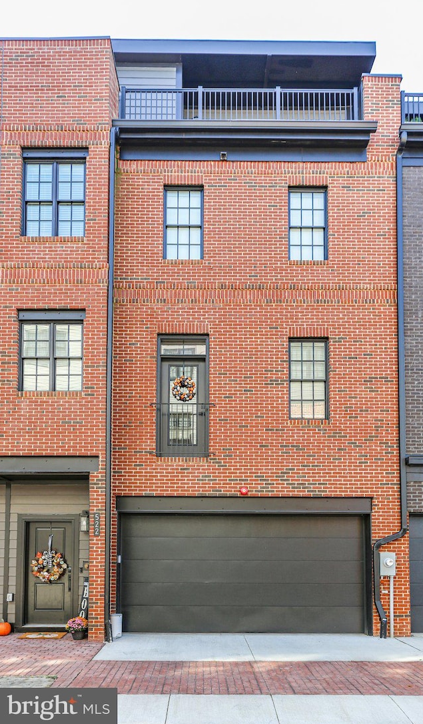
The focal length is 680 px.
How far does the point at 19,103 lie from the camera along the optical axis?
13195 mm

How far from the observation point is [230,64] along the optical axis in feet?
60.2

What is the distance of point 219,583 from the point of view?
42.0ft

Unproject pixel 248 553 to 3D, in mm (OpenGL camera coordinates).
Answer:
(693, -3616, -12869)

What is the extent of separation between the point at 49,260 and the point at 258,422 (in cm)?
503

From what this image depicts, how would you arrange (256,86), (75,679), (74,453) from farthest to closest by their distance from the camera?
(256,86)
(74,453)
(75,679)

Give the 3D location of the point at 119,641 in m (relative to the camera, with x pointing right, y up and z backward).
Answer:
(-1.61, -4.89, -11.89)

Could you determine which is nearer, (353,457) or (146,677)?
(146,677)

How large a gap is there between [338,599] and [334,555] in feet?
2.63

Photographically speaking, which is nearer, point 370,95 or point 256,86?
point 370,95

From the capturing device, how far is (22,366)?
1281cm

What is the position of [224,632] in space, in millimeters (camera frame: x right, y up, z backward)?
(248, -5038, -12674)

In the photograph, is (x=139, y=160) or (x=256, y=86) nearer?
(x=139, y=160)

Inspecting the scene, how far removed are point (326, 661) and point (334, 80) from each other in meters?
15.0

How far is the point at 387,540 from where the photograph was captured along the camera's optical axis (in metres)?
12.6

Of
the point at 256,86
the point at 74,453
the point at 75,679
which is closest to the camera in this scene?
the point at 75,679

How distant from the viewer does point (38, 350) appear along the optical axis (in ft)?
42.1

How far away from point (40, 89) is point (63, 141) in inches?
45.7

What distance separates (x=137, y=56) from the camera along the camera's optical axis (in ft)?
58.3

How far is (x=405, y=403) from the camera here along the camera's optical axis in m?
13.1

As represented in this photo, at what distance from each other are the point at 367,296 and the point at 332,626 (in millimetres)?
6318

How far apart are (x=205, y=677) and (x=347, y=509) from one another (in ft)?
14.4

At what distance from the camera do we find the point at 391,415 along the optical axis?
13.1 metres
